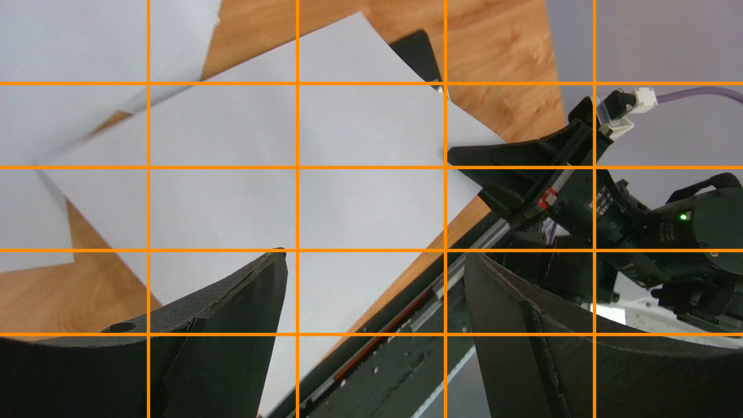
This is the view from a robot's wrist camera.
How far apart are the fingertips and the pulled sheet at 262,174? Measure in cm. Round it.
21 centimetres
